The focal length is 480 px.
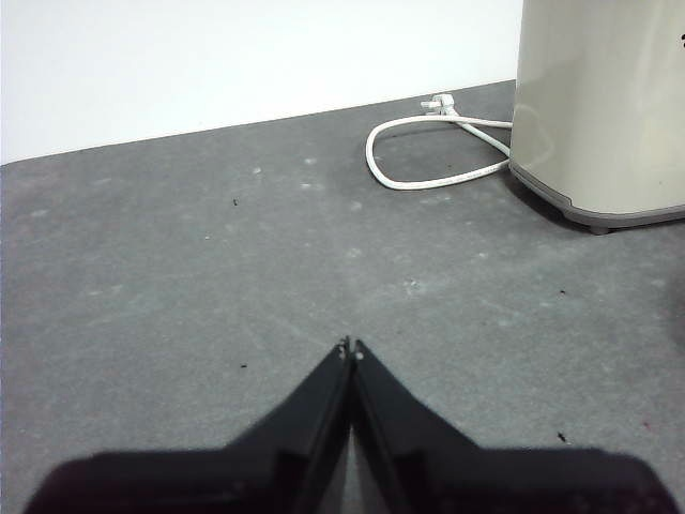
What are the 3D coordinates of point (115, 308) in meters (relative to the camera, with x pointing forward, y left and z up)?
(0.371, 0.179, -0.039)

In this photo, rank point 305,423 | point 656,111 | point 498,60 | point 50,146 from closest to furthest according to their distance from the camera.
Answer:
point 305,423 → point 656,111 → point 50,146 → point 498,60

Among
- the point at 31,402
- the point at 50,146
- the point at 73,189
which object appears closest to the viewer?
the point at 31,402

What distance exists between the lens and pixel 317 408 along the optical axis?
0.091 meters

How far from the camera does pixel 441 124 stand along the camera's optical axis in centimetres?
65.1

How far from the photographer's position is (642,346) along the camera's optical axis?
0.286m

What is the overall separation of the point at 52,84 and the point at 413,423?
75.1 cm

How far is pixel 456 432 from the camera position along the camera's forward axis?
8.5 cm

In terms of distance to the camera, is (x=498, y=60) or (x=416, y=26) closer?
(x=416, y=26)

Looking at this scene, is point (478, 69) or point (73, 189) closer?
point (73, 189)

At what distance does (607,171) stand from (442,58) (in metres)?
0.487

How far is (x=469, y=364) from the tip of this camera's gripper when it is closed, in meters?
0.176

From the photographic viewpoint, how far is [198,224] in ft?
1.563

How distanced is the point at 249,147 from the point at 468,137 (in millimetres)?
285

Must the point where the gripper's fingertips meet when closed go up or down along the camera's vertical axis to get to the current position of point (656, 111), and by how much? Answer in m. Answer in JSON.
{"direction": "up", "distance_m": 0.124}

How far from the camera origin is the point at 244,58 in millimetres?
699

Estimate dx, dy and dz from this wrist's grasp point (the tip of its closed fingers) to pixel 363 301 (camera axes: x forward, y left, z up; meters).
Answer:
(0.216, -0.009, -0.005)

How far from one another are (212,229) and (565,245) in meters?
0.312

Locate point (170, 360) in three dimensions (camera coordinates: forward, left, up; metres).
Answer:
(0.318, 0.117, -0.067)

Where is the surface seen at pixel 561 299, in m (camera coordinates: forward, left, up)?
(0.329, -0.142, -0.028)

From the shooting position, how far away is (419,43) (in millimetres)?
749

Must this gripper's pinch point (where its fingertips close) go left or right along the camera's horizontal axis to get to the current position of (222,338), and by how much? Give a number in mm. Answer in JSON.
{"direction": "left", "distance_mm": 87}

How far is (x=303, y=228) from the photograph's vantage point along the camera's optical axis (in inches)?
17.71

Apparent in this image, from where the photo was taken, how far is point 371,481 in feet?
0.304

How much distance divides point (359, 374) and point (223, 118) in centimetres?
69.9

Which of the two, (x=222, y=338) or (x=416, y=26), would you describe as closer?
(x=222, y=338)

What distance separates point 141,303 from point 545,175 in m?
0.339
